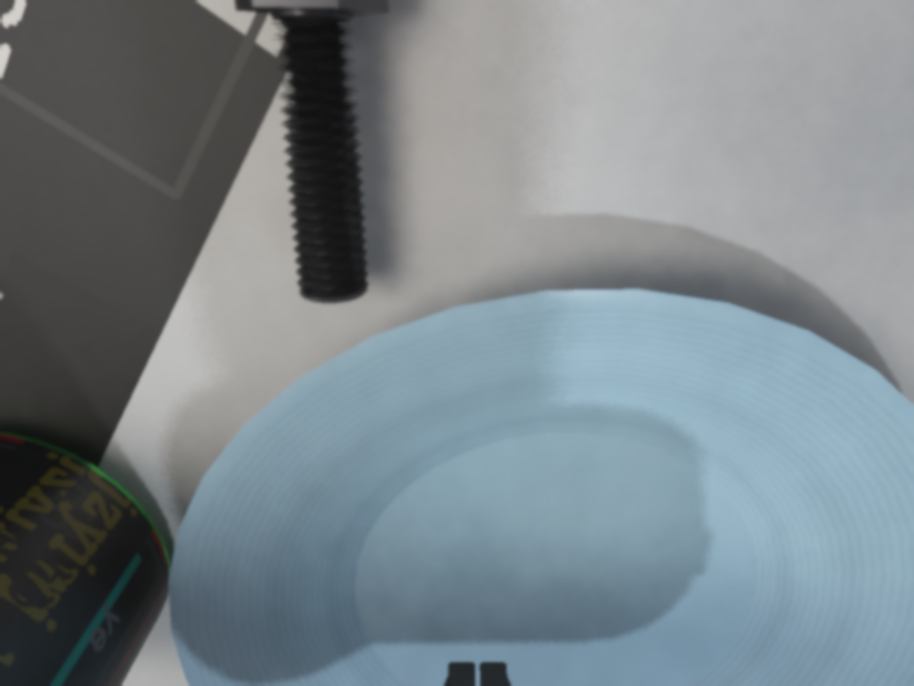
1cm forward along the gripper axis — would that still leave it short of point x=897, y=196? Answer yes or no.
yes
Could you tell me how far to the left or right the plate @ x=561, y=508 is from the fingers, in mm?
18mm right.
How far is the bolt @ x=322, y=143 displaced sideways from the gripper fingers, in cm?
2.4cm left, more or less.
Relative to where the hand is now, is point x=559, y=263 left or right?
Pretty sure it's right.
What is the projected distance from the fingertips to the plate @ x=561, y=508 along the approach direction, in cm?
1.4cm from the fingertips.
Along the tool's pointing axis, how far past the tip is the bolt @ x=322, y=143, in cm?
Something like 0.7cm.
